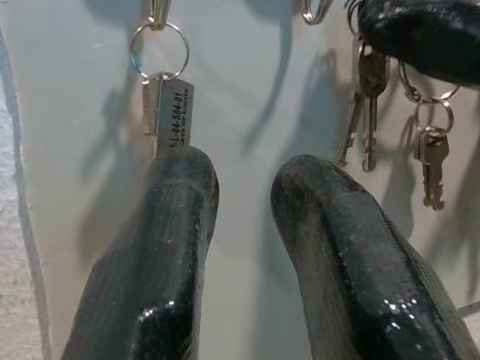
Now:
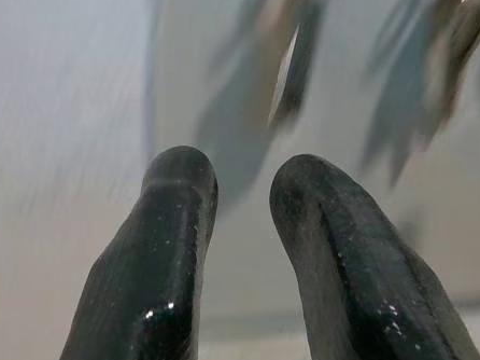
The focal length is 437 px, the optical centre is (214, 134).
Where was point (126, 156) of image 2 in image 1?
[8, 276]
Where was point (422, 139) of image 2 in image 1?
hidden
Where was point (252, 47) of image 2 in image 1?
[122, 146]
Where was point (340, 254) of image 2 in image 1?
on the gripper
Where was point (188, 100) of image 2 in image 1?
[65, 209]
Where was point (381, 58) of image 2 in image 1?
[256, 133]
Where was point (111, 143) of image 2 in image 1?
out of view
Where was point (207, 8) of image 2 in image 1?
[67, 116]
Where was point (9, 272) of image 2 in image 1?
out of view
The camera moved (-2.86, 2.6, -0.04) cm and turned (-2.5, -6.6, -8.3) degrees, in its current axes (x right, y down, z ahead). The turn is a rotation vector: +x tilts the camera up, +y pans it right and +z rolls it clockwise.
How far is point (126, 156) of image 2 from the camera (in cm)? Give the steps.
Match in image 1: (8, 276)
Lens distortion: small
Without the rotation = (8, 276) rotated by (2.5, 6.6, 8.3) degrees = (53, 223)
Disparity in x = 53 - 126 = -73 px
Pixels from centre = 53 - 214 = -161 px
Depth = (focal length · move right - pixels from centre · move ahead) / disparity = (437 · (-2.86) - (-161) · (-0.04)) / (-73) = (-1249.82 - 6.44) / (-73) = -1256.26 / (-73) = 17.2 cm
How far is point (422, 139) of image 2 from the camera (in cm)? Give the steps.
Match in image 1: hidden, so can't triangulate
Depth ≈ 18.7 cm
